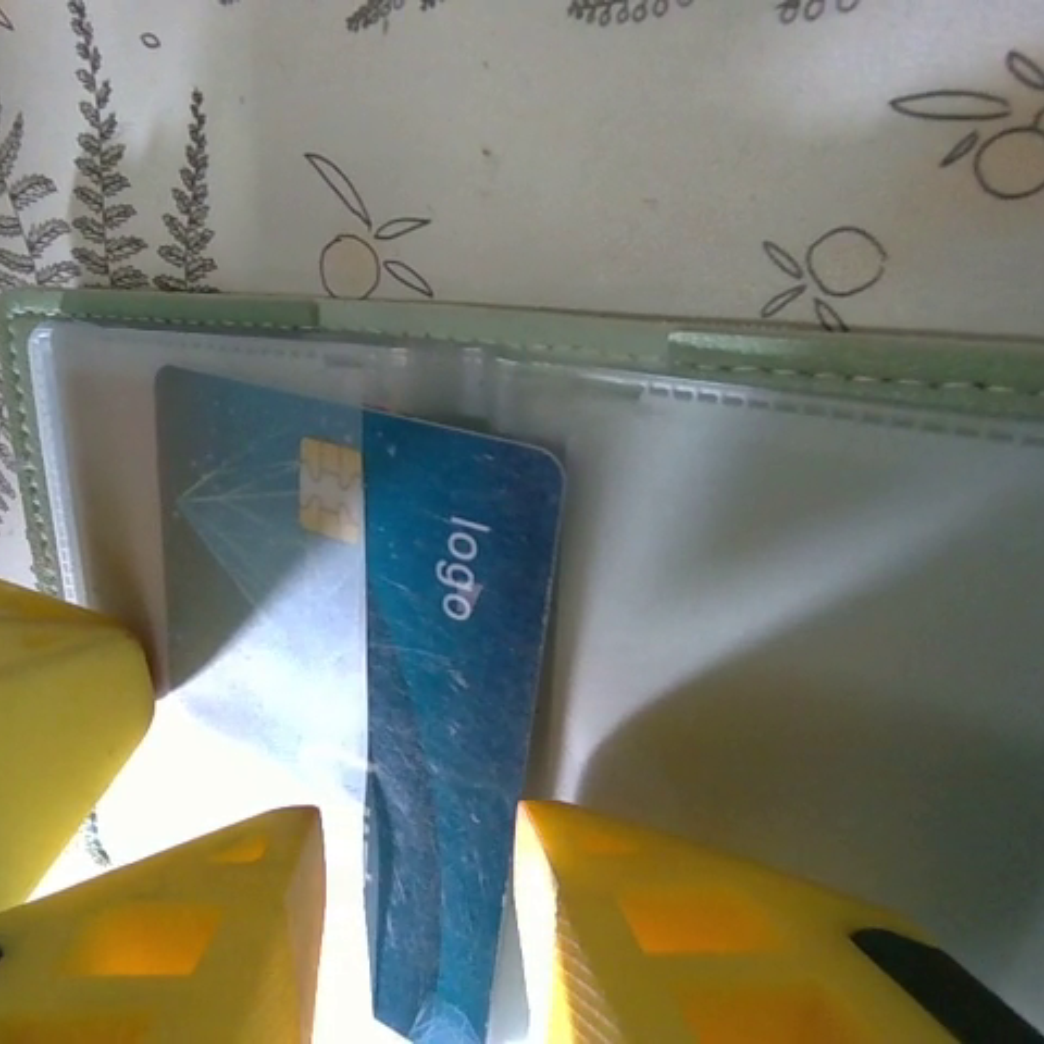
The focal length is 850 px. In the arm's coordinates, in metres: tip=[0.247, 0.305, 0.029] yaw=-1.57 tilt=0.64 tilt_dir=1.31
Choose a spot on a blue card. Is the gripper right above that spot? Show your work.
Blue card: at (460, 588)
Spot straight below the gripper: (471, 798)
Offset right in the picture ≈ -0.001 m
Offset up in the picture ≈ 0.027 m
Picture right, in the arm's axes = (cos(yaw), sin(yaw)) = (cos(-1.57), sin(-1.57)) = (0.001, -1.000)
Picture up, in the arm's axes = (-sin(yaw), cos(yaw)) = (1.000, 0.001)
Move = offset right * picture right + offset up * picture up = -0.001 * (0.001, -1.000) + 0.027 * (1.000, 0.001) = (0.027, 0.001) m
Target = tip + move = (0.247, 0.305) + (0.027, 0.001) = (0.274, 0.306) m
Distance to move = sqrt(0.027^2 + 0.001^2) = 0.027 m
Lined up (within 0.02 m)? 0.027 >= 0.02, so no
